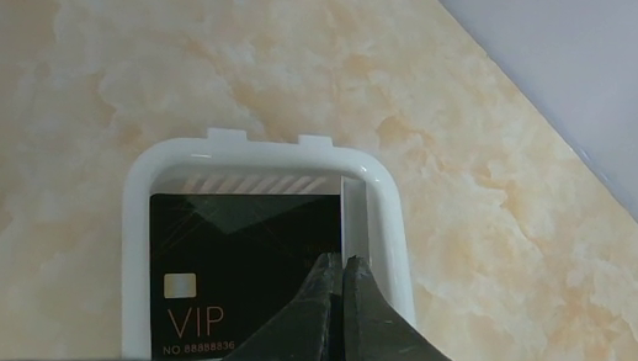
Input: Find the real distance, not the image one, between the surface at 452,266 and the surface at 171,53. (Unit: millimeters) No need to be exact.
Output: 170 mm
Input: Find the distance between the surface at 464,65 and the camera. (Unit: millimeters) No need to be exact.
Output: 310 mm
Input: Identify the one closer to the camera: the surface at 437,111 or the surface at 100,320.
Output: the surface at 100,320
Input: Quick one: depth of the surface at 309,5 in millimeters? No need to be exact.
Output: 275 mm
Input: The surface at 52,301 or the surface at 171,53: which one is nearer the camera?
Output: the surface at 52,301
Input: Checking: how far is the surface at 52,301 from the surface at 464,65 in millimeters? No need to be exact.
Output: 242 mm
